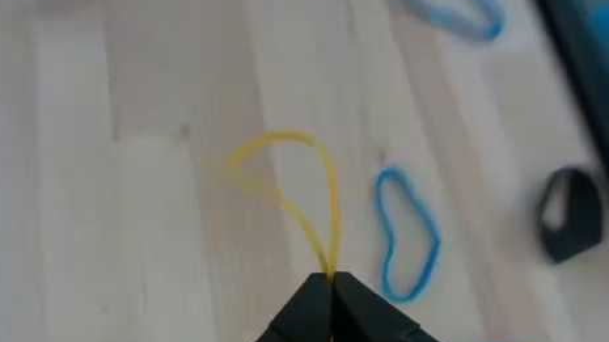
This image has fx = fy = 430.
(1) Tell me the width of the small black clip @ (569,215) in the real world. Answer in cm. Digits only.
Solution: 3.4
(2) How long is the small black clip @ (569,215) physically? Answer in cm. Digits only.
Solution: 5.0
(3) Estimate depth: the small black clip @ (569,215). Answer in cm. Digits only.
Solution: 23.3
